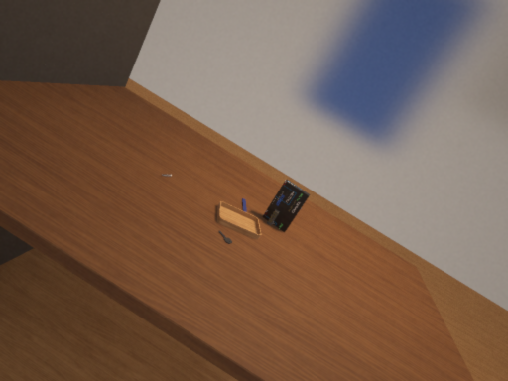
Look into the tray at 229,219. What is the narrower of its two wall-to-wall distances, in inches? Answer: 4.1
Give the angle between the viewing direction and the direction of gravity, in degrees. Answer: 71
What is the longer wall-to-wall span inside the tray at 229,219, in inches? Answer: 5.0
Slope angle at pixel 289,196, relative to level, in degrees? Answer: 90
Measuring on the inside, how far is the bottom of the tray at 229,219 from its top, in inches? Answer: 0.5
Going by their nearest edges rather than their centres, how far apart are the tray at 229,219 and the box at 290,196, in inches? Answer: 2.7
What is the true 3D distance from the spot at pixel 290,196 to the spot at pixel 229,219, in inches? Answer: 8.7
